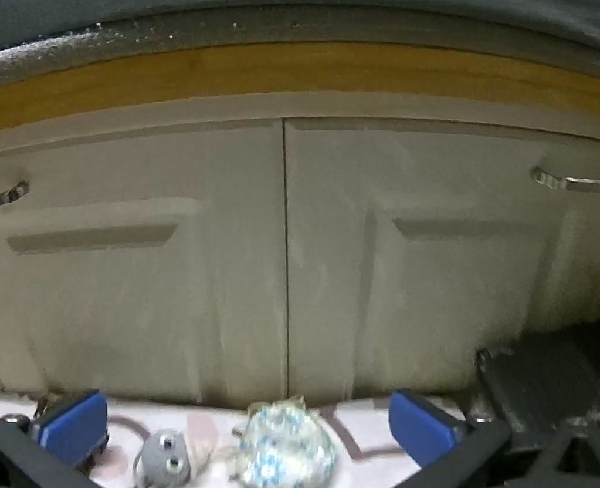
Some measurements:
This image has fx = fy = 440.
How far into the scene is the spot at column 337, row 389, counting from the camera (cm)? Roughly 43.2 cm.
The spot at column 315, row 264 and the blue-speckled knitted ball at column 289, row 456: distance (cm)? Roughly 16.6 cm.
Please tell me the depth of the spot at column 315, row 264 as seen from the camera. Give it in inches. Roughly 14.4 in.
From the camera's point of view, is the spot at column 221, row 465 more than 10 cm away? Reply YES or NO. YES.
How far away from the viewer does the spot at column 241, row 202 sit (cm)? Roughly 33.5 cm.
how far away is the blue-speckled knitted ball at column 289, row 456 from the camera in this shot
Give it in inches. Roughly 13.5 in.
